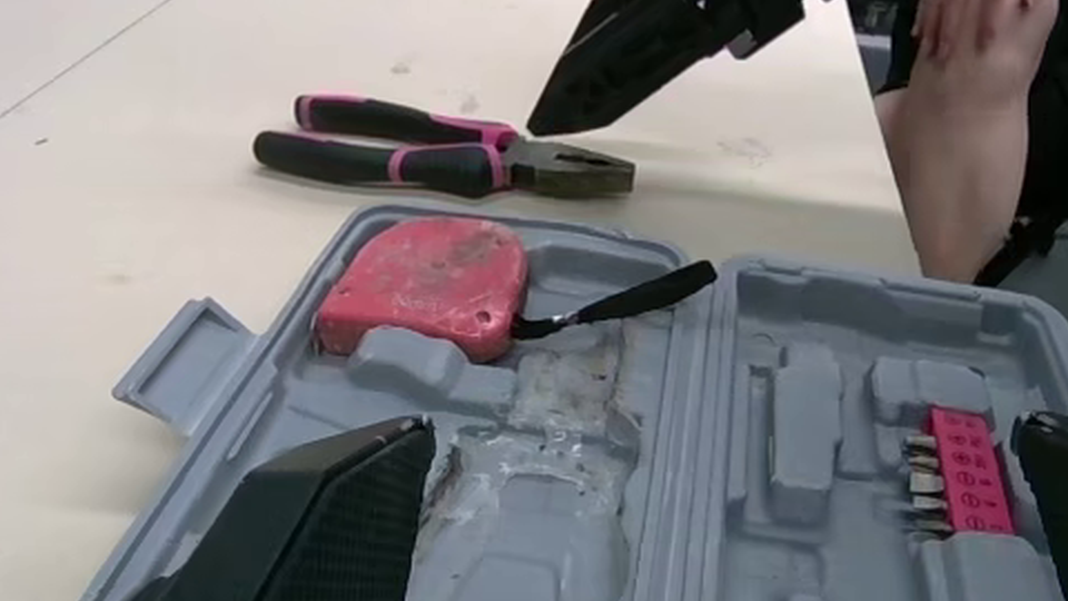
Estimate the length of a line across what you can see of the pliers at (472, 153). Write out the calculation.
Real size ≈ 15.0 cm
Endpoints: (262, 131), (632, 171)
Size in pixels = √((632 - 262)² + (171 - 131)²) = 372 px
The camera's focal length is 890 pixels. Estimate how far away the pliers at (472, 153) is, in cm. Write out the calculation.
Distance = focal length × real size / size in pixels = 890 × 15.0 / 372 = 35.9 cm
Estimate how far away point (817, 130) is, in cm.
43.2
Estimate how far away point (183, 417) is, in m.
0.223
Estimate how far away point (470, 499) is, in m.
0.226
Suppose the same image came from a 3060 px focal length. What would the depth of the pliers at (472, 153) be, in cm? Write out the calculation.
Distance = focal length × real size / size in pixels = 3060 × 15.0 / 372 = 123.4 cm
